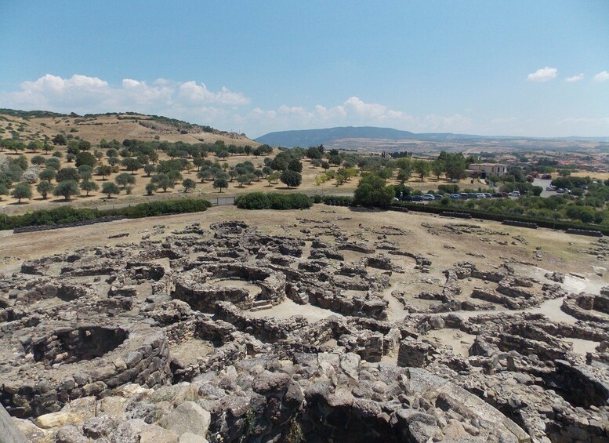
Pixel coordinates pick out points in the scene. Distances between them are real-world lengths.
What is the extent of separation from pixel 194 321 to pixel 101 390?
5.86 m

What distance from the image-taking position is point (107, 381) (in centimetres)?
1068

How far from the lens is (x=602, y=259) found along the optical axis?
112ft

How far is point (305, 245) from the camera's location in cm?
3481

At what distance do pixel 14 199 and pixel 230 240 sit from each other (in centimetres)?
4148

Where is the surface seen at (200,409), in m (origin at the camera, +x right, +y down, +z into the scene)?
(-2.19, 3.96, 7.85)

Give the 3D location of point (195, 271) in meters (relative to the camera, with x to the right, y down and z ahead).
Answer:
(-6.91, 3.18, 23.67)

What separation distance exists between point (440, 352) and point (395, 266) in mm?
14654

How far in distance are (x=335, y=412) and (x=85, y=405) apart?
5.97 m

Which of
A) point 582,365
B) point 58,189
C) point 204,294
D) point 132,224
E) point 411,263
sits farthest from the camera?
point 58,189

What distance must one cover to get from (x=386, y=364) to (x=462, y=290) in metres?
15.6

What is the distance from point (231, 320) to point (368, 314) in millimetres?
6967

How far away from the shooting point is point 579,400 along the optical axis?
12234mm

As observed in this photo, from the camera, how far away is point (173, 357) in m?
13.4

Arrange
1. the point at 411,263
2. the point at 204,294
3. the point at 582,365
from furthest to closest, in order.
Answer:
the point at 411,263
the point at 204,294
the point at 582,365

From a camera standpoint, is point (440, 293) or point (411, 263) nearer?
point (440, 293)

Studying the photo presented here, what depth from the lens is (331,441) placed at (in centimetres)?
896

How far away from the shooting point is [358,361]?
11633 mm

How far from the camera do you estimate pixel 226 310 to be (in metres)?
17.7

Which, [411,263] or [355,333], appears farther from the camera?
[411,263]

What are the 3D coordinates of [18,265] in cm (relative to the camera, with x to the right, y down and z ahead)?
(-2124, 326, 2772)

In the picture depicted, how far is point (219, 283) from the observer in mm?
24062

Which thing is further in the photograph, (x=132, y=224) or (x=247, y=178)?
(x=247, y=178)
